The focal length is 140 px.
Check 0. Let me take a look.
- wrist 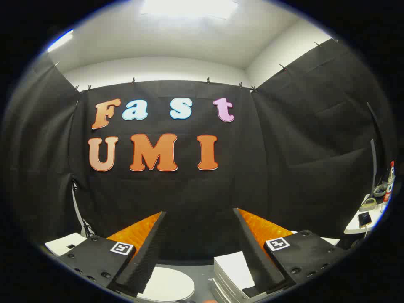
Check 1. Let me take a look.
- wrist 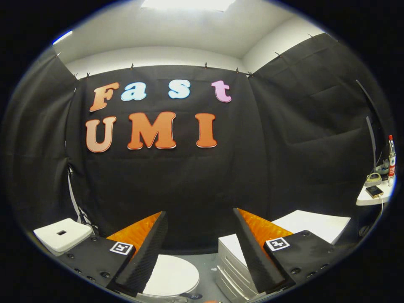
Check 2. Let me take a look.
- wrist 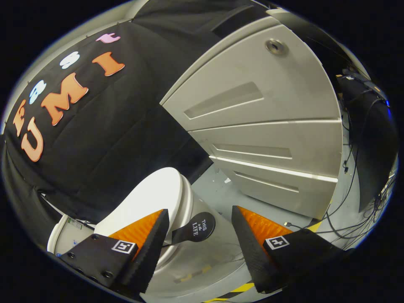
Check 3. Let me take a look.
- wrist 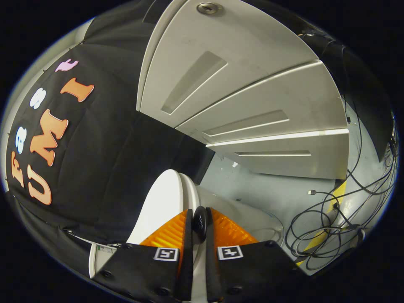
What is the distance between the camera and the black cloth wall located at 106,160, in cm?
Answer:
Looking through the camera, the black cloth wall located at 106,160 is about 77.4 centimetres away.
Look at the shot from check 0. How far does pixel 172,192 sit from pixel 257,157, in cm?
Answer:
The distance from pixel 257,157 to pixel 172,192 is 82.0 centimetres.
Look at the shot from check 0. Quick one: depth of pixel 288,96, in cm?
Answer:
The camera is separated from pixel 288,96 by 98.0 centimetres.
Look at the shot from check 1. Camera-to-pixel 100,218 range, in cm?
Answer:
Along the camera's viewing axis, pixel 100,218 is 95.0 centimetres out.
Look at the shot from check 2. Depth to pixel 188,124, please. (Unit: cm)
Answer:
Relative to the camera, pixel 188,124 sits at a depth of 37.2 centimetres.
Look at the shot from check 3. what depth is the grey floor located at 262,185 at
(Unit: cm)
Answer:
From the lens, the grey floor located at 262,185 is about 63.8 centimetres away.
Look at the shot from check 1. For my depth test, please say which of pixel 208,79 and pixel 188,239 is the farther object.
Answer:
Of pixel 208,79 and pixel 188,239, the more distant from the viewpoint is pixel 208,79.
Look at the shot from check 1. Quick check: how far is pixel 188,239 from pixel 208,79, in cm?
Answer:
The distance from pixel 188,239 to pixel 208,79 is 178.8 centimetres.
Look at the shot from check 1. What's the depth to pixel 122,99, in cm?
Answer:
Seen from the camera, pixel 122,99 lies at a depth of 102.2 centimetres.
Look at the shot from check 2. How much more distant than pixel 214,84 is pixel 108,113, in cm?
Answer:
Subtracting the depth of pixel 214,84 from that of pixel 108,113 gives 56.1 centimetres.
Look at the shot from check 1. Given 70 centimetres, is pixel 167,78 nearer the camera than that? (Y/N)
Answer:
N
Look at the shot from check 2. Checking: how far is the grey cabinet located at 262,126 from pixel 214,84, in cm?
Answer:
The 3D distance between the grey cabinet located at 262,126 and pixel 214,84 comes to 10.4 centimetres.
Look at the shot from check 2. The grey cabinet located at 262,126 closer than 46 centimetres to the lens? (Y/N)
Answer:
Y
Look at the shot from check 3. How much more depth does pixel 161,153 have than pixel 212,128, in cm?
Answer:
Relative to the camera, pixel 161,153 is deeper than pixel 212,128 by 66.1 centimetres.
